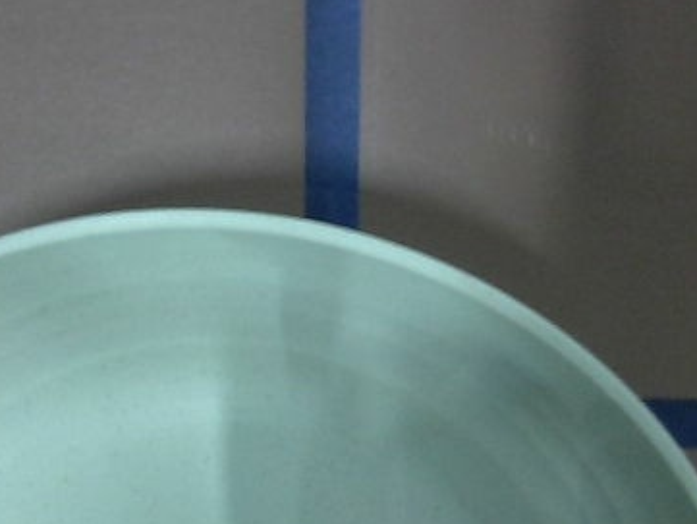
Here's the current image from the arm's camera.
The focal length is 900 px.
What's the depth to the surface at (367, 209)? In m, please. 0.168 meters
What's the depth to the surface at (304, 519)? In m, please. 0.172 meters
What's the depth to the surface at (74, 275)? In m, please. 0.150 meters
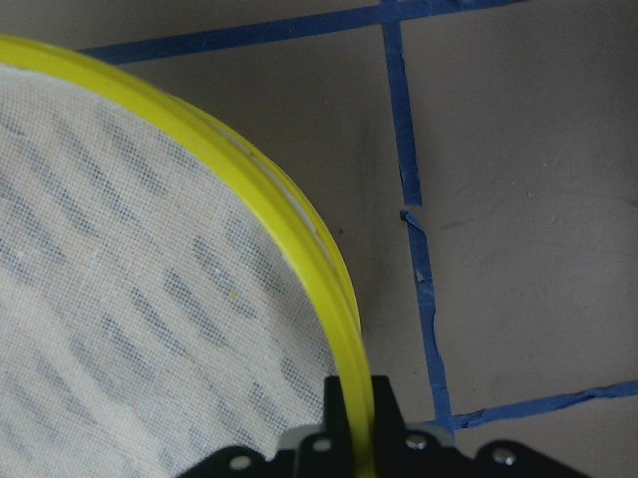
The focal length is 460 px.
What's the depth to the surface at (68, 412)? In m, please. 0.172 meters
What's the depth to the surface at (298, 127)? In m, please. 0.250 meters
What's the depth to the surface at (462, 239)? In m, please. 0.265 meters
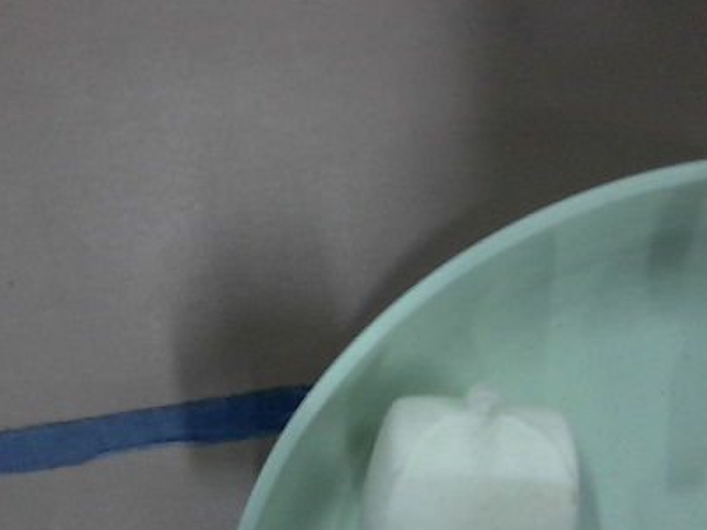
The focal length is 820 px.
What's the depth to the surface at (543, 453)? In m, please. 0.134 meters
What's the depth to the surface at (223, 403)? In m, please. 0.173 meters
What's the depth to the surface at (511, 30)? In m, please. 0.156 meters
